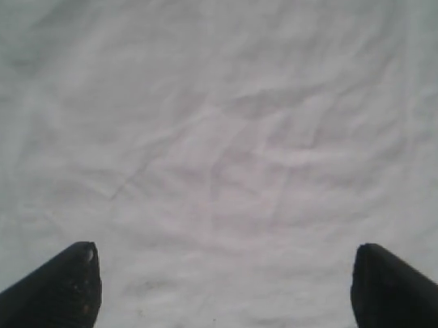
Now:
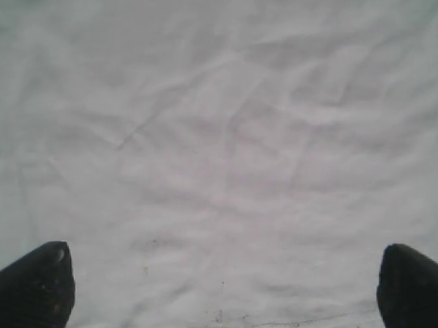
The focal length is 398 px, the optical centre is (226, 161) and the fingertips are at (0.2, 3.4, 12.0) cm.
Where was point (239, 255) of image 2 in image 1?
[228, 292]
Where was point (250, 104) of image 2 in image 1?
[231, 151]
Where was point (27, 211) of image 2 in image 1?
[25, 262]
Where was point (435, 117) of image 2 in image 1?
[397, 155]
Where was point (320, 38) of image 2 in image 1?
[289, 90]
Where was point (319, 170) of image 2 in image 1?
[297, 208]
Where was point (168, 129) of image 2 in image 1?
[157, 178]
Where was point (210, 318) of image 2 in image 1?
out of view
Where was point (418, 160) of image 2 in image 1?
[385, 194]
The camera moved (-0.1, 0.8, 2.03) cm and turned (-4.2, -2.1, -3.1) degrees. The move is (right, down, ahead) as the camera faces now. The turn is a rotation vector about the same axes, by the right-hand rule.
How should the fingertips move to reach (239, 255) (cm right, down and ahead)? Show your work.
Same point in image 1: (228, 292)
Lens distortion: small
With the camera's turn undone = (228, 292) rotated by (4.2, 2.1, 3.1) degrees = (236, 261)
Shift in y = 261 - 255 = 6 px, too small to triangulate
Depth by eye ≈ 23.5 cm
Right of the camera = (x - centre x) × depth / focal length = (239 - 226) × 23.5 / 398 = 0.8 cm
Down from the camera = (y - centre y) × depth / focal length = (255 - 161) × 23.5 / 398 = 5.6 cm
From the fingertips = (right, down, depth) - fingertips = (0.8, 5.6, 23.5) - (0.2, 3.4, 12.0) = (0.6, 2.2, 11.5) cm
Between the fingers? no
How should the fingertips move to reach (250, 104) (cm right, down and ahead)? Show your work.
Same point in image 1: (231, 151)
Lens distortion: small
With the camera's turn undone = (231, 151) rotated by (4.2, 2.1, 3.1) degrees = (247, 122)
Shift in y = 122 - 104 = 18 px
Pixels from centre = 122 - 161 = -39 px
Depth = (focal length × move down - pixels from centre × move ahead) / shift = (398 × 0.8 - (-39) × 2.03) / 18 = (318.4 - (-79.17)) / 18 = 397.57 / 18 = 22.1 cm
Right of the camera = (x - centre x) × depth / focal length = (250 - 226) × 22.1 / 398 = 1.3 cm
Down from the camera = (y - centre y) × depth / focal length = (104 - 161) × 22.1 / 398 = -3.2 cm
From the fingertips = (right, down, depth) - fingertips = (1.3, -3.2, 22.1) - (0.2, 3.4, 12.0) = (1.1, -6.6, 10.1) cm
Between the fingers? no
